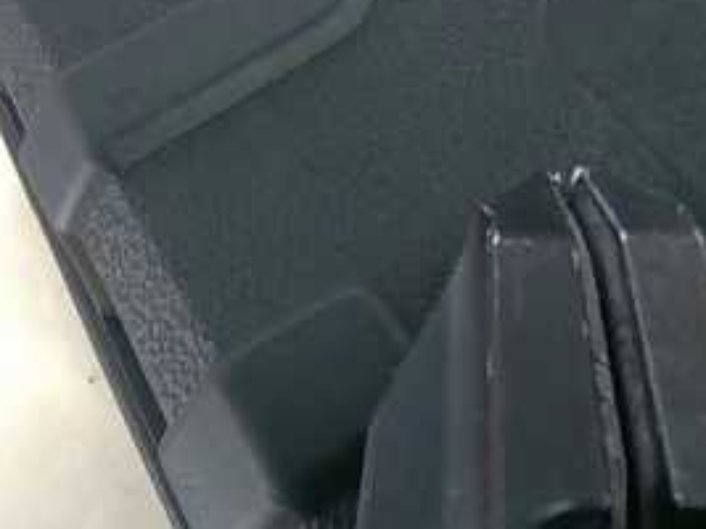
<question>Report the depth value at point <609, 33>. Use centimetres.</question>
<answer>It's roughly 11.8 cm from the lens.</answer>
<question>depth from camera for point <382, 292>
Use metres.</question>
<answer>Looks like 0.107 m.</answer>
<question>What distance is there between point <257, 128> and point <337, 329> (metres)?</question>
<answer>The distance is about 0.029 m.</answer>
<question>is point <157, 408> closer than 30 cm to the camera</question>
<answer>Yes.</answer>
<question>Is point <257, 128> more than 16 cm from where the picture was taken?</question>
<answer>No.</answer>
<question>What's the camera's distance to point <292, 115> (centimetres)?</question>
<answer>The camera is 12.1 cm from point <292, 115>.</answer>
